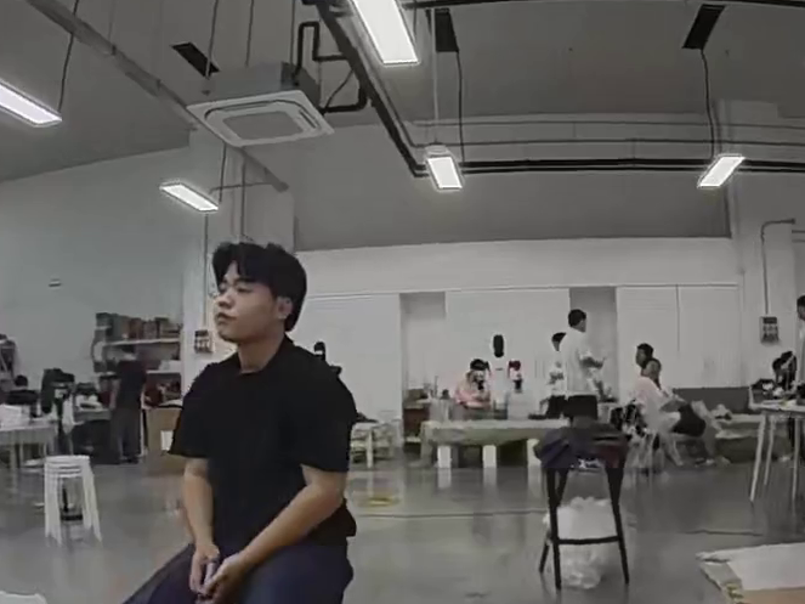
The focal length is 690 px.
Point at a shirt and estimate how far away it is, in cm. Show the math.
Pixel: (279, 419)
Edges: (209, 465), (350, 397)
Span in pixels = √((350 - 209)² + (465 - 397)²) = 157 px
Actual span ≈ 37.5 cm
Distance from the camera = focal length × actual span / span in pixels = 690 × 37.5 / 157 = 164.8 cm
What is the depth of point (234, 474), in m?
1.540
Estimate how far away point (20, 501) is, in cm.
527.3
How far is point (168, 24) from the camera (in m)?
6.704
